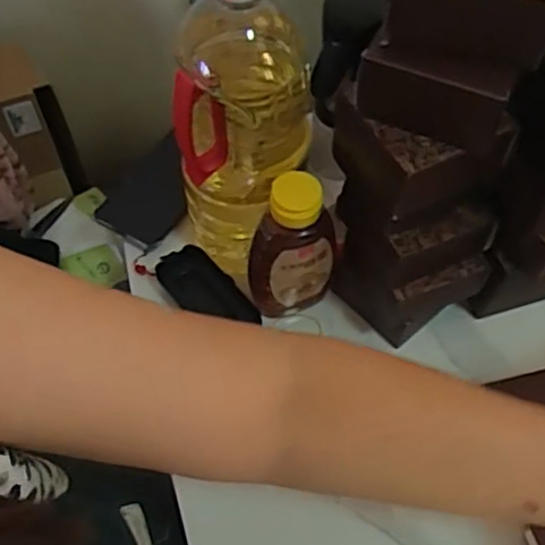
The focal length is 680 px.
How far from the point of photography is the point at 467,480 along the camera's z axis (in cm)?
35.4

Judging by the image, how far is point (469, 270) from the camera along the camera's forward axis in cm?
56.2

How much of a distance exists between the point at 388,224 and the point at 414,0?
16.3 cm

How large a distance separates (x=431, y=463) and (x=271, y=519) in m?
0.24

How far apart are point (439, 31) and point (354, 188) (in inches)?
6.41

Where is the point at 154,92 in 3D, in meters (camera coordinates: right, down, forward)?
(-0.150, -0.228, 0.891)

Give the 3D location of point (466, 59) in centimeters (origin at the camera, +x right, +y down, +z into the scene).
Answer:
(11.9, -13.0, 43.8)

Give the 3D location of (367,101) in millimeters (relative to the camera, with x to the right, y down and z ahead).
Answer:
(69, -123, 510)

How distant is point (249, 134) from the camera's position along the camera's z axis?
22.55 inches

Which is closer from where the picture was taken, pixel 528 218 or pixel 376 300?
pixel 528 218

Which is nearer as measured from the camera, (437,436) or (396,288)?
(437,436)

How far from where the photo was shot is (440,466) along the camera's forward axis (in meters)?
0.35

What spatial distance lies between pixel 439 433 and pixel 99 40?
2.260ft

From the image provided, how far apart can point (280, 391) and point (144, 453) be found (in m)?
0.07

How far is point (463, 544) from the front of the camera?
1.717 ft

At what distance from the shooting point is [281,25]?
1.771ft

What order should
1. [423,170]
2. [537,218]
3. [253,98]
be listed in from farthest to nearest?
1. [253,98]
2. [537,218]
3. [423,170]

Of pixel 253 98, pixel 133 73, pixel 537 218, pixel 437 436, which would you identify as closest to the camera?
pixel 437 436

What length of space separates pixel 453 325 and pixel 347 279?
4.22 inches

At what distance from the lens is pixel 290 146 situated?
0.56m

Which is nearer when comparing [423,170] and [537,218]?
[423,170]

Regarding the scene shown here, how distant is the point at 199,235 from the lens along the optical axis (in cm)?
67.8

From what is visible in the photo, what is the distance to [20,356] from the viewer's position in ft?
0.89
